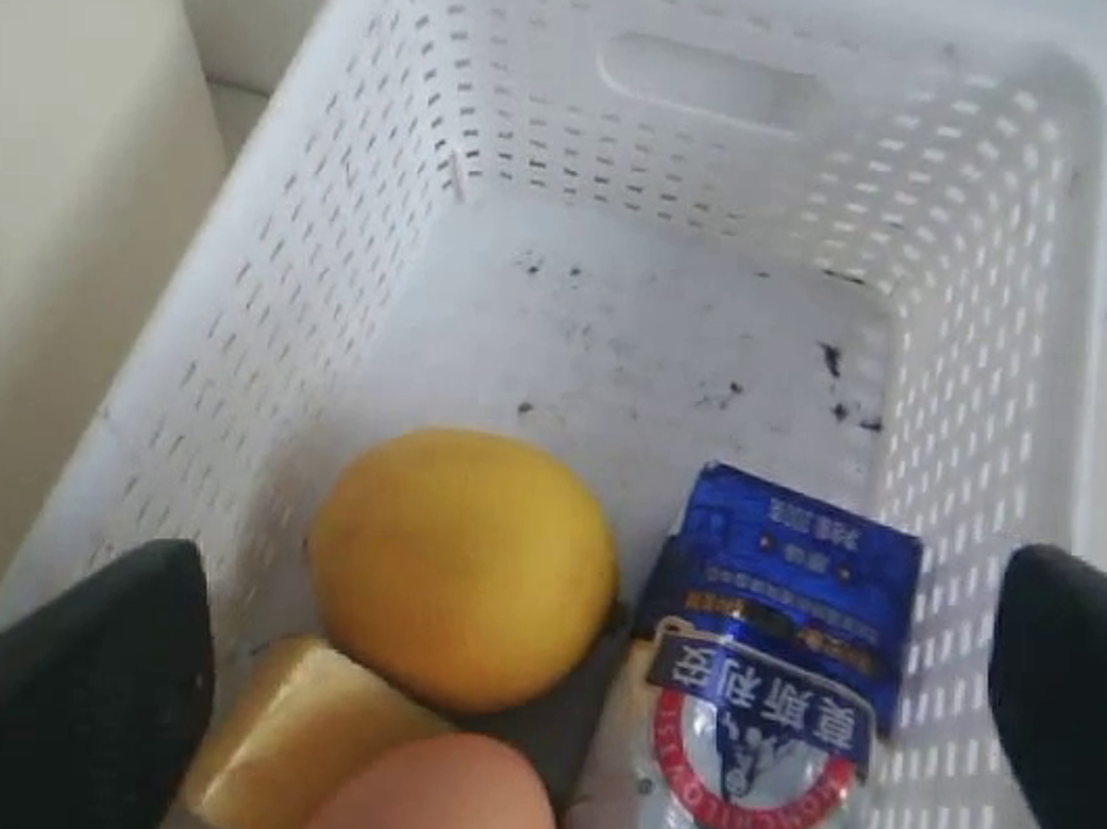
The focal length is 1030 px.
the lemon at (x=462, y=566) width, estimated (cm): 6
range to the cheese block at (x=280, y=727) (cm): 18
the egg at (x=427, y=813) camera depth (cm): 16
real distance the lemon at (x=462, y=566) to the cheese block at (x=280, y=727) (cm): 4
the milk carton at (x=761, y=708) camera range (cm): 18
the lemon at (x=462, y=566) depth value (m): 0.18
